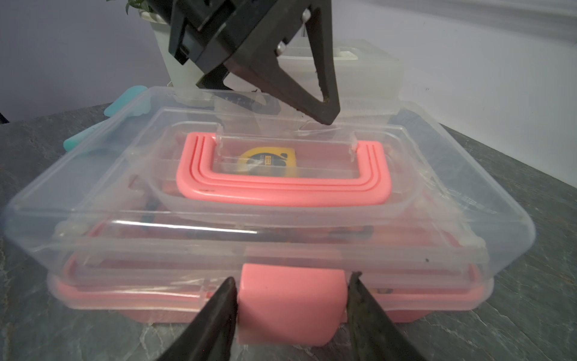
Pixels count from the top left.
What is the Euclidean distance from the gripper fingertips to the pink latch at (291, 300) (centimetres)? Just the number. 1.3
